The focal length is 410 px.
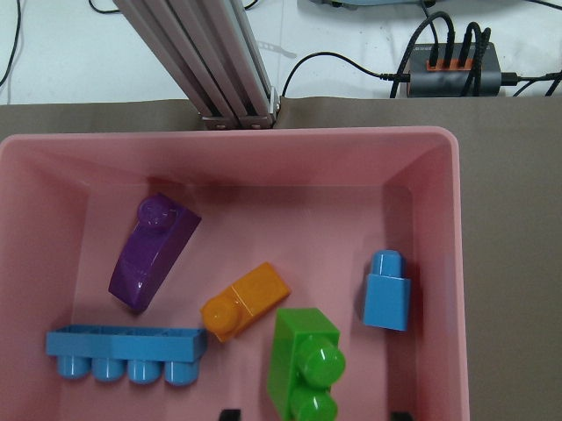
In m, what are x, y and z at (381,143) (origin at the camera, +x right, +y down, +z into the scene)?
(0.067, -0.044, 0.272)

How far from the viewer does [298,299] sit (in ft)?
1.121

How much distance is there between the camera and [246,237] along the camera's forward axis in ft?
1.182

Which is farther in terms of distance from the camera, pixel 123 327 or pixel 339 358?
pixel 123 327

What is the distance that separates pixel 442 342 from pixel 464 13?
1.355ft

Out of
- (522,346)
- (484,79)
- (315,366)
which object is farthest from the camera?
(484,79)

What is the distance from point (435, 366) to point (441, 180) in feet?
0.409

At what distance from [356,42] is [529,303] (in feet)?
1.153

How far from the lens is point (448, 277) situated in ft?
0.814

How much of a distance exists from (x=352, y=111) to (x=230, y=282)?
0.190 meters

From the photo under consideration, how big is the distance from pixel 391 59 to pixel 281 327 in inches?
14.17

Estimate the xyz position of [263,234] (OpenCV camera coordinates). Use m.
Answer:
(-0.016, 0.022, 0.358)

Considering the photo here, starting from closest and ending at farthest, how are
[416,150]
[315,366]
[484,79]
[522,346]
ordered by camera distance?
1. [315,366]
2. [416,150]
3. [522,346]
4. [484,79]

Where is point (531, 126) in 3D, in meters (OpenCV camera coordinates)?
(0.212, -0.070, 0.345)

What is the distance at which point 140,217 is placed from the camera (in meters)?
0.326

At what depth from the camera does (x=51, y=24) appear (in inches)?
23.02

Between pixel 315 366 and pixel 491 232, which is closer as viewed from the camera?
pixel 315 366

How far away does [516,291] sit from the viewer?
0.319 metres

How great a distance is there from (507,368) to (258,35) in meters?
0.458

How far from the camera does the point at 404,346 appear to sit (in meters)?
0.322

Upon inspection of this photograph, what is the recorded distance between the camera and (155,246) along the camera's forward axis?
13.22 inches

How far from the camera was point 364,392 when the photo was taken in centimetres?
31.8

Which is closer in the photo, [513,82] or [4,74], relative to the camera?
[513,82]
